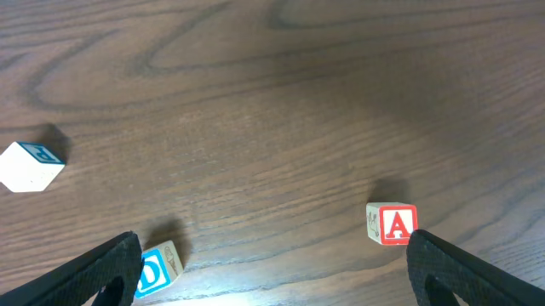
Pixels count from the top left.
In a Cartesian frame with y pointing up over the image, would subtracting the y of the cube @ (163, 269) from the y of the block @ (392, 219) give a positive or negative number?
positive

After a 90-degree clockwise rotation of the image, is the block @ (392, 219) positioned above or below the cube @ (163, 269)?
below

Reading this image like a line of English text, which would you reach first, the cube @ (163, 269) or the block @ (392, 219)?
the cube

